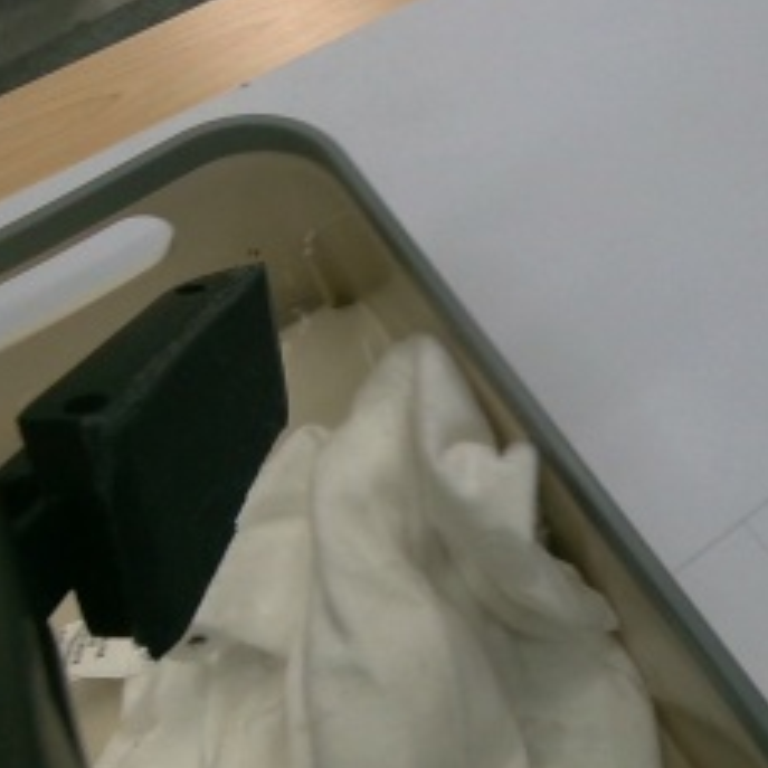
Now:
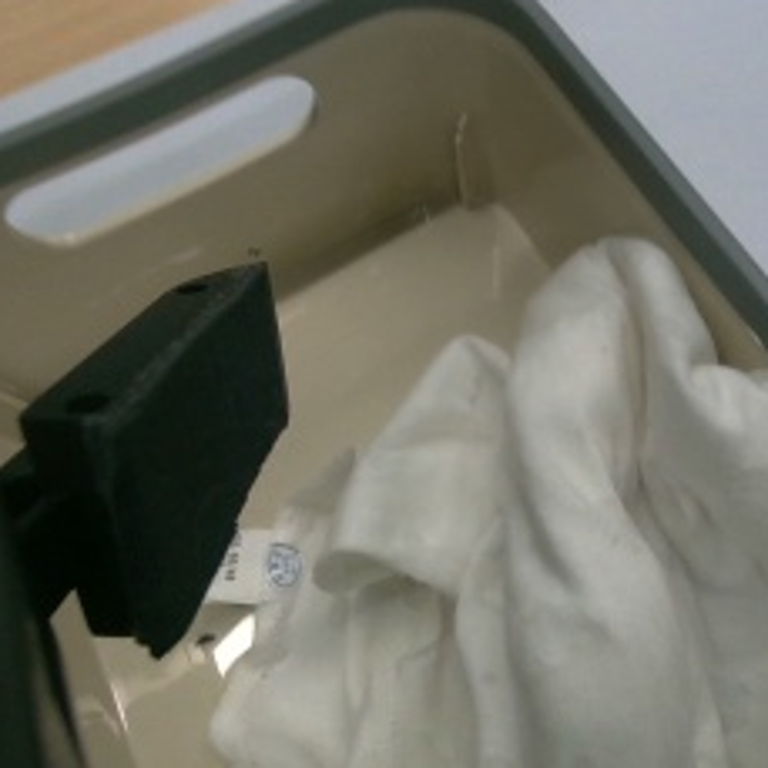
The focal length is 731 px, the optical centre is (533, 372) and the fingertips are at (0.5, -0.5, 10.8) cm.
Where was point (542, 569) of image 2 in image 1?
[328, 626]
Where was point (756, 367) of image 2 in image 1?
[514, 439]
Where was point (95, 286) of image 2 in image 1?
out of view
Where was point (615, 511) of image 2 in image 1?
[398, 572]
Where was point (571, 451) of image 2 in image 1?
[357, 521]
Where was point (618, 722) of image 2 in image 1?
[377, 756]
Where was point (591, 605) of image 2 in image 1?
[359, 654]
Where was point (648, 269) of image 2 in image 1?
[426, 363]
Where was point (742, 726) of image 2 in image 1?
[555, 760]
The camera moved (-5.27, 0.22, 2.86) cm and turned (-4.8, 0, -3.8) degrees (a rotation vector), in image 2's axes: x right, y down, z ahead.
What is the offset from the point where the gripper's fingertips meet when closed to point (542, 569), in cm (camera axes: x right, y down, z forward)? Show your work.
Match in image 1: (328, 626)
Lens distortion: small
Corrected for the turn = (328, 626) rotated by (4.8, 0, 3.8) degrees = (319, 546)
Shift in x = 319 − 542 = -223 px
Pixels from centre = 319 − 533 = -214 px
Depth = (focal length × move right − pixels from centre × move ahead) ÷ shift = (731 × (-5.27) − (-214) × 2.86) ÷ (-223) = (-3852.37 − (-612.04)) ÷ (-223) = -3240.33 ÷ (-223) = 14.5 cm
Right of the camera = (x − centre x) × depth ÷ focal length = (542 − 533) × 14.5 ÷ 731 = 0.2 cm
Down from the camera = (y − centre y) × depth ÷ focal length = (569 − 372) × 14.5 ÷ 731 = 3.9 cm
Offset = (right, down, depth) − fingertips = (0.2, 3.9, 14.5) − (0.5, -0.5, 10.8) = (-0.3, 4.4, 3.7) cm
Between the fingers? no
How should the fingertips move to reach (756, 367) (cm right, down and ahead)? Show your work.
Match in image 1: (514, 439)
Lens distortion: small
Corrected for the turn = (514, 439) rotated by (4.8, 0, 3.8) degrees = (512, 376)
Shift in x = 512 − 756 = -244 px
Pixels from centre = 512 − 533 = -21 px
Depth = (focal length × move right − pixels from centre × move ahead) ÷ shift = (731 × (-5.27) − (-21) × 2.86) ÷ (-244) = (-3852.37 − (-60.06)) ÷ (-244) = -3792.31 ÷ (-244) = 15.5 cm
Right of the camera = (x − centre x) × depth ÷ focal length = (756 − 533) × 15.5 ÷ 731 = 4.7 cm
Down from the camera = (y − centre y) × depth ÷ focal length = (367 − 372) × 15.5 ÷ 731 = -0.1 cm
Offset = (right, down, depth) − fingertips = (4.7, -0.1, 15.5) − (0.5, -0.5, 10.8) = (4.2, 0.4, 4.7) cm
Between the fingers? no
